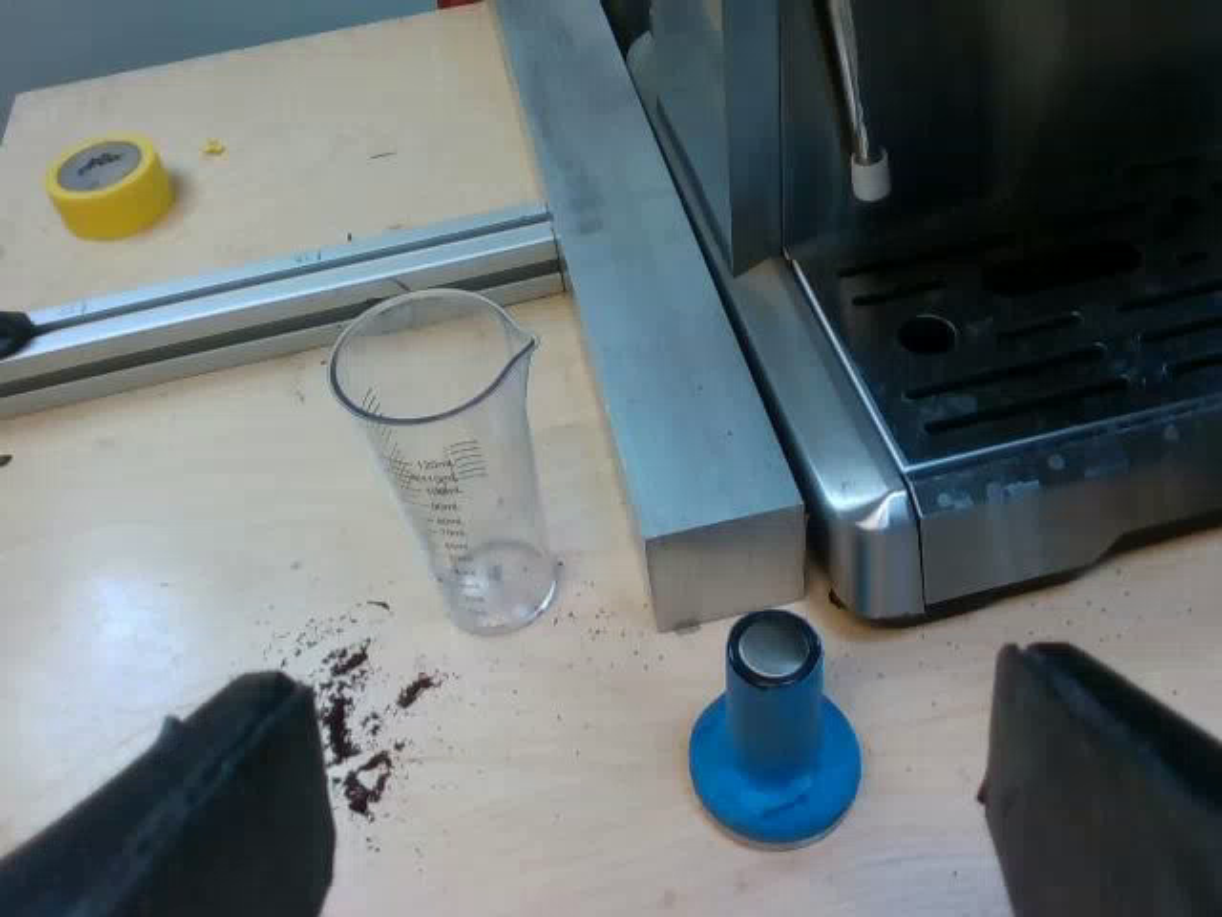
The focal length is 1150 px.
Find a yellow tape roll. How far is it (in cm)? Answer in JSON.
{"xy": [113, 188], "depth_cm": 56.3}
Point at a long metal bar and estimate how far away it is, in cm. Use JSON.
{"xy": [638, 287], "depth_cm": 42.9}
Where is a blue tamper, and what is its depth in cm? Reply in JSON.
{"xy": [776, 736], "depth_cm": 31.3}
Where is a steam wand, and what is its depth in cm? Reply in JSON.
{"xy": [860, 117], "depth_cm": 37.9}
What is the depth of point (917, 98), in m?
0.389
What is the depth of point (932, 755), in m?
0.352
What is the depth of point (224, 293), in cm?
49.0
